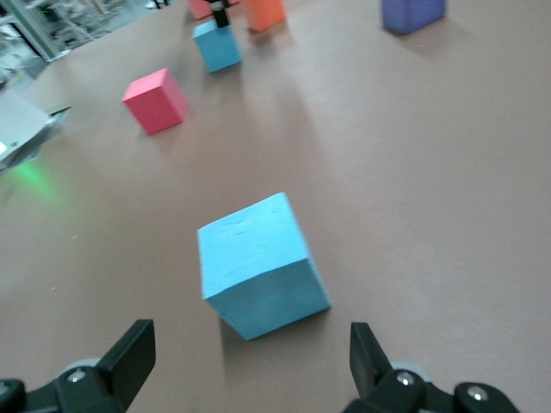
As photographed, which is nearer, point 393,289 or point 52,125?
point 393,289

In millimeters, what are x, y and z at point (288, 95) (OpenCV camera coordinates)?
(14, -145, 428)

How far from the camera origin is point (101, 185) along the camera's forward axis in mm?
434

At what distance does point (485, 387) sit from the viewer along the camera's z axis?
0.096 metres

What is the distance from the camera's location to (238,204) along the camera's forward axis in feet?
1.046

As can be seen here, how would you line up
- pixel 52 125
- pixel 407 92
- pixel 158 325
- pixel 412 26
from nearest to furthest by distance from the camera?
pixel 158 325 → pixel 407 92 → pixel 412 26 → pixel 52 125

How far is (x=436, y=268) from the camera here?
21.3cm

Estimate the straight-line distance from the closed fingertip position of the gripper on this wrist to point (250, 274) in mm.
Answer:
31

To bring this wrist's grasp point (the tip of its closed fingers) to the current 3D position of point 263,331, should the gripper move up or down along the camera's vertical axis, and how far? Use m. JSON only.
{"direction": "down", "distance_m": 0.022}

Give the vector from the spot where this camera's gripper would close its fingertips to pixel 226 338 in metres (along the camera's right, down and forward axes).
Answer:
(-0.024, 0.031, 0.066)

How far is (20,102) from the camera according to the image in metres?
0.612

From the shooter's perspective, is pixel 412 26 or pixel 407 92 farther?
pixel 412 26

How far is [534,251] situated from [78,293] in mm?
363

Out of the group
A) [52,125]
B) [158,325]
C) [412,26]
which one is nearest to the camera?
[158,325]

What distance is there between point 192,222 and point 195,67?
1.331ft

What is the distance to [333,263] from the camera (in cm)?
24.1

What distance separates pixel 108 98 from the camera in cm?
66.3

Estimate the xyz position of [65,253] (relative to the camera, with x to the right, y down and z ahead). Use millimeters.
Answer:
(-231, 50, 360)

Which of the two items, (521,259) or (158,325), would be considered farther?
(158,325)

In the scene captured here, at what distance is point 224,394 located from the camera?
20.5cm

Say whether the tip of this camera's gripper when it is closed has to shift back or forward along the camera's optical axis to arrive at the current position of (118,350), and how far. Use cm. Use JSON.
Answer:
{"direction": "back", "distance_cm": 4.3}

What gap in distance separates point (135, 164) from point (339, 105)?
10.75 inches

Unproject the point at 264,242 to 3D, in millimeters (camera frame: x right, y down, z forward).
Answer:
(-8, 20, 196)

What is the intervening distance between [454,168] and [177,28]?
82.8 cm

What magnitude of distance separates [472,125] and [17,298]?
46.4 cm

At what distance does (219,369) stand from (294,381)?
0.052 m

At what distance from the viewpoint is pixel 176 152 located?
42.6 cm
